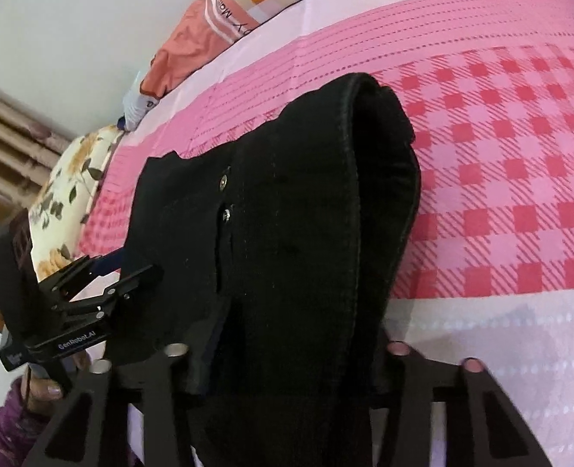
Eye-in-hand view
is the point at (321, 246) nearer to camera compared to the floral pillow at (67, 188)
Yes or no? Yes.
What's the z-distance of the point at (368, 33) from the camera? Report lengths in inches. Approx. 7.2 in.
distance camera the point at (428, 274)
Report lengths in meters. Approx. 0.103 m.
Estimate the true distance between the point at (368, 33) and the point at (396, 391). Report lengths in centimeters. Approx. 26.3 cm.
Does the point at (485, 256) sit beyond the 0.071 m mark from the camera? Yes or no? Yes.
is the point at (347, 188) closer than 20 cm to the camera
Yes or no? Yes.
